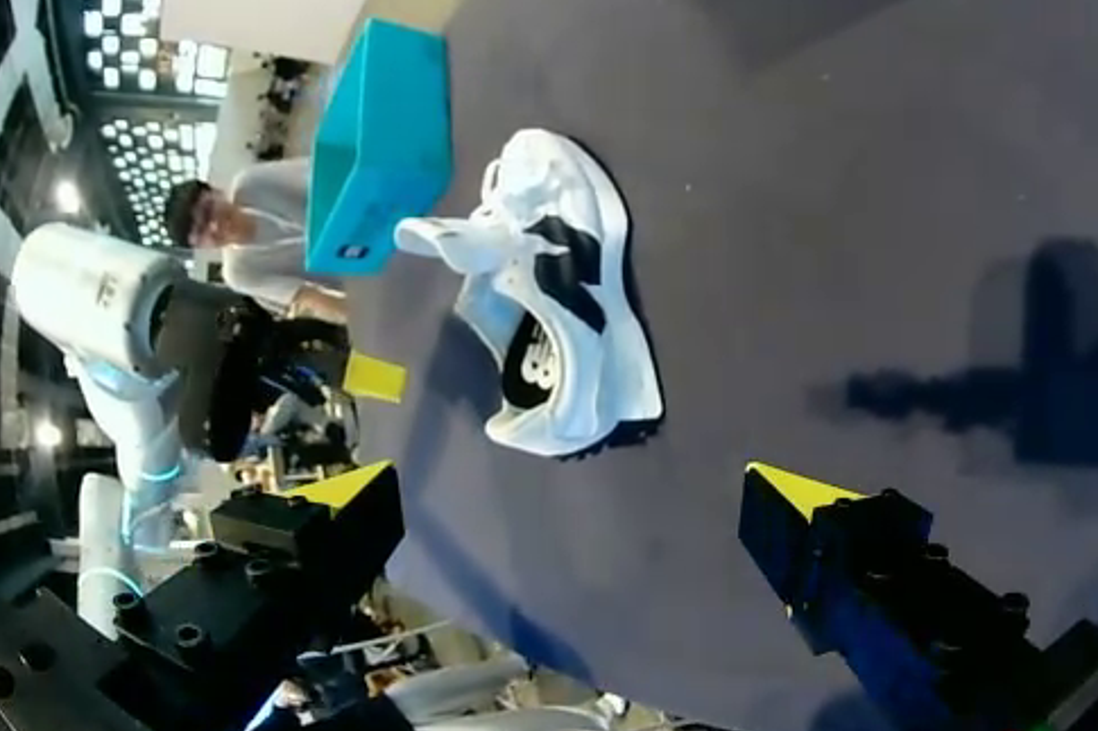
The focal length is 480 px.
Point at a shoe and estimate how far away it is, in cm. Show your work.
Location: (537, 252)
Endpoints: (487, 175), (610, 432)
Size in pixels = sqrt((610 - 487)^2 + (432 - 175)^2) = 285 px
Real size: about 21.9 cm
Distance from the camera = focal length * real size / size in pixels = 480 * 21.9 / 285 = 36.9 cm
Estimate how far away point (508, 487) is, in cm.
50.5
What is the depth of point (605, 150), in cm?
40.6
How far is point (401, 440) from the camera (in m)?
0.762
